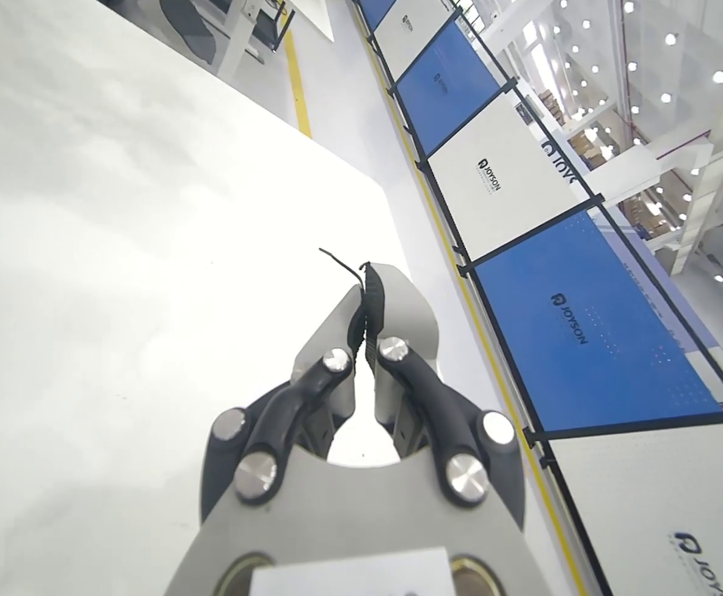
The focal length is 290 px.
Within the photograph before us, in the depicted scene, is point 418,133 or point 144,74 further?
point 418,133

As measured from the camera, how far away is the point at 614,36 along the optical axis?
378.3 centimetres

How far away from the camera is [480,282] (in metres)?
2.453

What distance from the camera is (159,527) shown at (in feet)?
0.641

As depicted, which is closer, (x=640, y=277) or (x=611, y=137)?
(x=640, y=277)

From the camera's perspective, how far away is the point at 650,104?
4011mm

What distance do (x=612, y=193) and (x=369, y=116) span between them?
147.51 inches

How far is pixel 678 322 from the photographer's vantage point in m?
1.585

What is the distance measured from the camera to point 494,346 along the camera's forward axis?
7.419 ft

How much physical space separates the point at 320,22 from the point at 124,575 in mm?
1624

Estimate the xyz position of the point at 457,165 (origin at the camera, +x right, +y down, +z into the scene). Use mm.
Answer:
(979, -1326, 2679)

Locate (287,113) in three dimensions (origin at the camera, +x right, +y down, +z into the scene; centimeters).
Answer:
(-44.5, -115.5, 169.3)

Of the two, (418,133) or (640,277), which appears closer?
(640,277)

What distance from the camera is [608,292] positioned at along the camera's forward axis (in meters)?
1.792

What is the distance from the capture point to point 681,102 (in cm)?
365.7

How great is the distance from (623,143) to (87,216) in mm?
6687

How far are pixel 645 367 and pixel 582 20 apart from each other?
5541 mm
